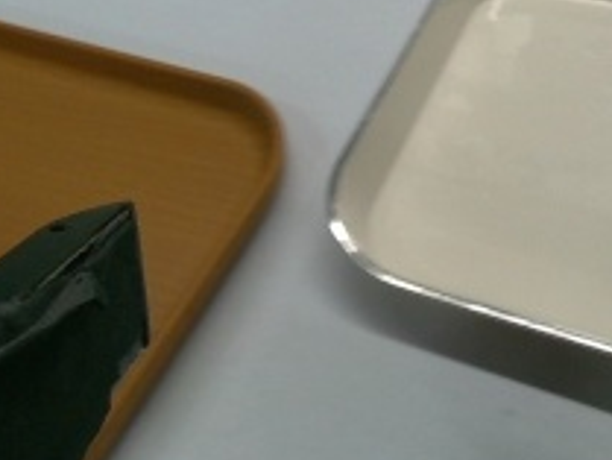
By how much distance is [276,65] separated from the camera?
22.7cm

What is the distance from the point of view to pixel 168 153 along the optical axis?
20.6cm

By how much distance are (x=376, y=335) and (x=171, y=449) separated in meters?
0.054

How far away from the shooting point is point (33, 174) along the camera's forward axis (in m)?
0.211

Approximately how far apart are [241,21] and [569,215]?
14.5 centimetres

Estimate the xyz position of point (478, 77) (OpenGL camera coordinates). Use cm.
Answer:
(5.7, 5.0, -20.3)

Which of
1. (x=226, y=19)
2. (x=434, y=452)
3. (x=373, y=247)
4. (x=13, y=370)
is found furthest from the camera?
(x=226, y=19)

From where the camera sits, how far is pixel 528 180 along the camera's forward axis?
0.581ft

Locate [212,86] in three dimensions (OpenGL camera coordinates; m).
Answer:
(-0.029, 0.046, -0.207)

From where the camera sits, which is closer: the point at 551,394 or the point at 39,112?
the point at 551,394

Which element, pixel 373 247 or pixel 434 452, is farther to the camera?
pixel 373 247

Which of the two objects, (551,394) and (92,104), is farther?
(92,104)

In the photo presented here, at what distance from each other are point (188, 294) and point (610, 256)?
11.0cm

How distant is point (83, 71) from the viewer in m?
0.234

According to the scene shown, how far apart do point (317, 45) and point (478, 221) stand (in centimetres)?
9.6

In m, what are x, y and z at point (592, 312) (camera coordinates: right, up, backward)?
(0.071, -0.021, -0.152)

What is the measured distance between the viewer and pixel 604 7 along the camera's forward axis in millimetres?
212

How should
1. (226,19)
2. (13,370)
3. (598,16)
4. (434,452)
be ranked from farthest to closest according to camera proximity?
(226,19) > (598,16) > (434,452) > (13,370)

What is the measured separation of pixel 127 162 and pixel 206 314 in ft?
0.204

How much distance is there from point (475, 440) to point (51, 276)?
0.103 metres

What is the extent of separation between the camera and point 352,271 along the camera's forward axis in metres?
0.173

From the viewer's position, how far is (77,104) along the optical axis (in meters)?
0.227

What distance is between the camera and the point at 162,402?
16.2 cm
